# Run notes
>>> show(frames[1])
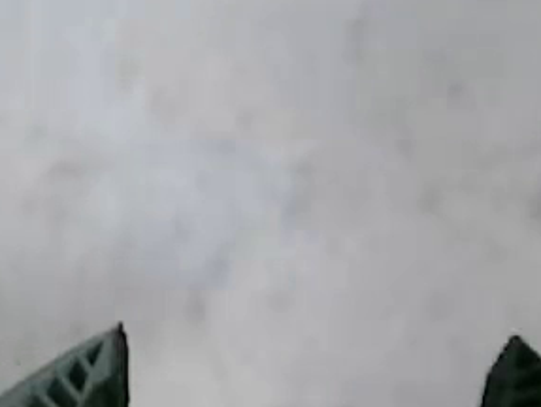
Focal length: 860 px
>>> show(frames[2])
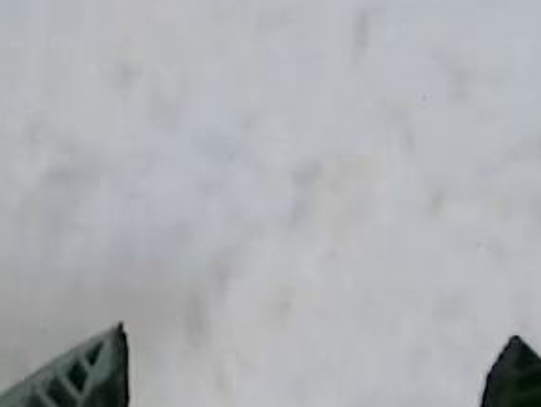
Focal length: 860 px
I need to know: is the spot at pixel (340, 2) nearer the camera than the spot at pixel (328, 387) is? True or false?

False.

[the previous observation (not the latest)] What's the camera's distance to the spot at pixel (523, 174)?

208 millimeters.

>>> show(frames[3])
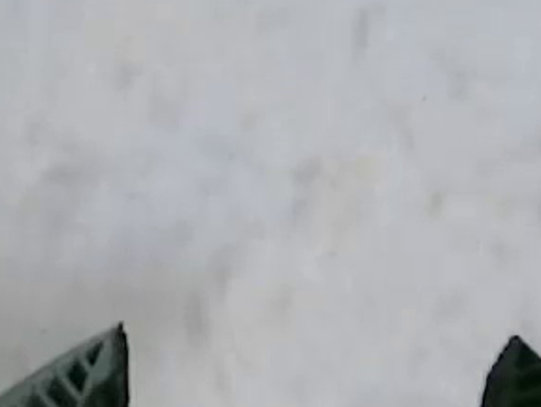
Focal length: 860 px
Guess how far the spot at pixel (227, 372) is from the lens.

182 millimeters.

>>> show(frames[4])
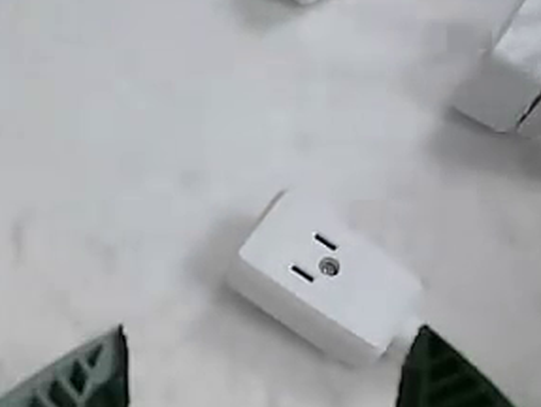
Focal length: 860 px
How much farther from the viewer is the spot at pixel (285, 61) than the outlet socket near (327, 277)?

55 millimeters.

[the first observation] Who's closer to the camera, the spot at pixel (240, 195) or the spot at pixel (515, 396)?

The spot at pixel (515, 396).

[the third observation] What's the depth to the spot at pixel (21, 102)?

198 millimeters.

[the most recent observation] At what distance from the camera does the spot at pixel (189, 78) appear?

268 millimeters.

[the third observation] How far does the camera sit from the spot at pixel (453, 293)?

193 millimeters.

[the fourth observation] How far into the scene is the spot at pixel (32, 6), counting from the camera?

277 millimeters.

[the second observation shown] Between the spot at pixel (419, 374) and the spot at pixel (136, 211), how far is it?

70 millimeters.

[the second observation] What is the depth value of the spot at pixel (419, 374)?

186 millimeters.

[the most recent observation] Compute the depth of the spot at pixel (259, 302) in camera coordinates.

225 millimeters.

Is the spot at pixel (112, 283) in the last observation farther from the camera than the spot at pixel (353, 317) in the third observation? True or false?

True.

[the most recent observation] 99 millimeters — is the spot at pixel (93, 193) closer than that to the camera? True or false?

False.

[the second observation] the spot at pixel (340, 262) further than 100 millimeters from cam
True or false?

True.

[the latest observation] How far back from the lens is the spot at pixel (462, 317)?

233 millimeters.

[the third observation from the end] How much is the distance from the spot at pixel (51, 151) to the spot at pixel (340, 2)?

80 millimeters.

